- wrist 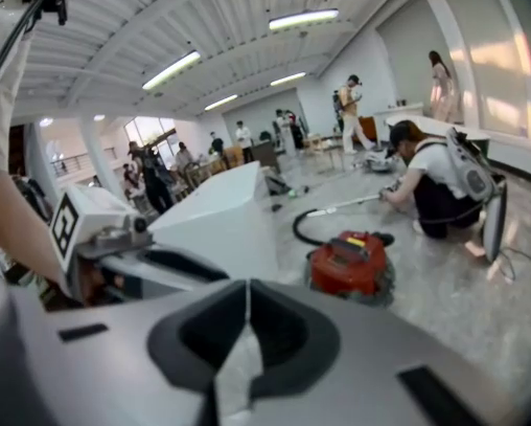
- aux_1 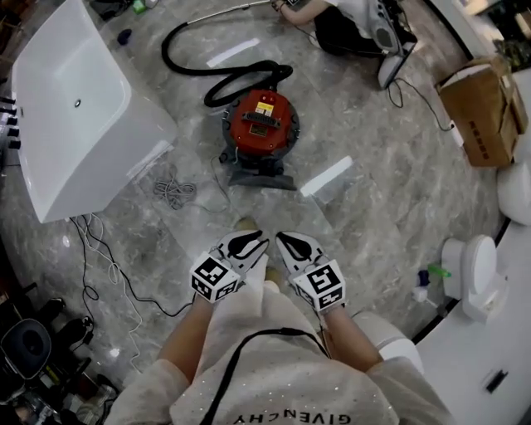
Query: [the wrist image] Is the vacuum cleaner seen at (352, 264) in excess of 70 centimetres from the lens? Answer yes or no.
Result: no
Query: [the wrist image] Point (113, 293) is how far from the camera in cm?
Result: Point (113, 293) appears at a camera distance of 9 centimetres.
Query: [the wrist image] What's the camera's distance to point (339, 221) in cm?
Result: In camera coordinates, point (339, 221) has a depth of 133 centimetres.
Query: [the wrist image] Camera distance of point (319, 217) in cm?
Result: The estimated depth of point (319, 217) from the camera is 149 centimetres.
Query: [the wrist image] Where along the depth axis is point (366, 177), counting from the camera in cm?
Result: The distance between the camera and point (366, 177) comes out to 191 centimetres.
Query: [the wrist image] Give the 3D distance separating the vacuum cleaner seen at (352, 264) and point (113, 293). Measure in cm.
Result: The vacuum cleaner seen at (352, 264) and point (113, 293) sit about 52 centimetres from each other.
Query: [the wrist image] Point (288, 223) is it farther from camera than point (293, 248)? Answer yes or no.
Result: yes
